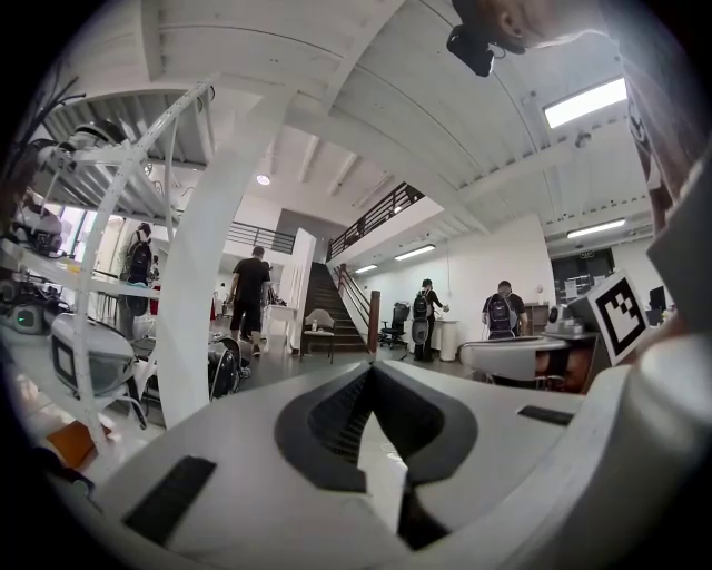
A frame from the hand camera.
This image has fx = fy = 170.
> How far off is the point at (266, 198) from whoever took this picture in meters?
5.07
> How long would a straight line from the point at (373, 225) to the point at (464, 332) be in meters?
3.13
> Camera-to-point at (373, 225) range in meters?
4.09
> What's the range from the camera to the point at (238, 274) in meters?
2.08
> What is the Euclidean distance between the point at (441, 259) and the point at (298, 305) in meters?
2.91
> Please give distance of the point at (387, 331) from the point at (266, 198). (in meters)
5.84
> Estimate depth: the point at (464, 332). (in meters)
2.69
